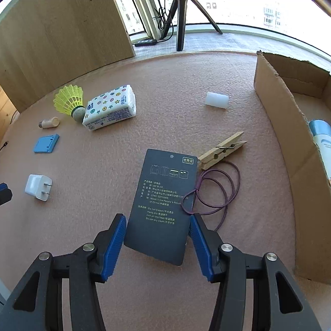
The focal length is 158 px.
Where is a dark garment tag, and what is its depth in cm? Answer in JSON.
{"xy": [164, 201], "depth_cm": 11.7}
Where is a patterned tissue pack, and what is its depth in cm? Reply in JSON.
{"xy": [111, 108], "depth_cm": 18.6}
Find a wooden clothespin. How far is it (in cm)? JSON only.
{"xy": [223, 150], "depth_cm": 14.4}
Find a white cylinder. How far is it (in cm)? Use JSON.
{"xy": [217, 100], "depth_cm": 16.9}
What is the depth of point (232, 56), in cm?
21.8
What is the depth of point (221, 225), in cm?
12.7
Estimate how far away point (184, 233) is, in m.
0.109
